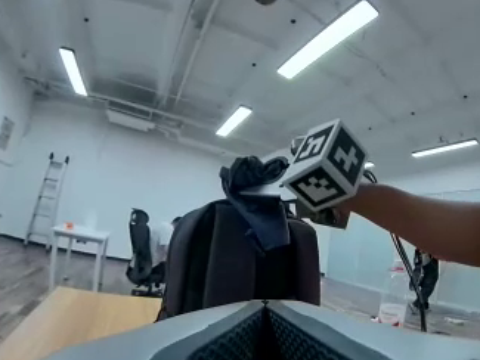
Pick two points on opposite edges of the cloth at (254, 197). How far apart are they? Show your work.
Physical span ~ 13.7 cm
Endpoints: (254, 157), (254, 242)
Apparent span = 242 - 157 = 85 px
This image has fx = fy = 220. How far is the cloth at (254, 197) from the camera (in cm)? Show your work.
Depth = focal length * physical span / apparent span = 220 * 13.7 / 85 = 35.5 cm
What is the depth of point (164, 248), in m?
2.336
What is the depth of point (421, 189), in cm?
454.7
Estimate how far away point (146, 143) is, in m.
4.392
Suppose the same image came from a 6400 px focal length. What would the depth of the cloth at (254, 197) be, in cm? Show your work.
Depth = focal length * physical span / apparent span = 6400 * 13.7 / 85 = 1031.5 cm
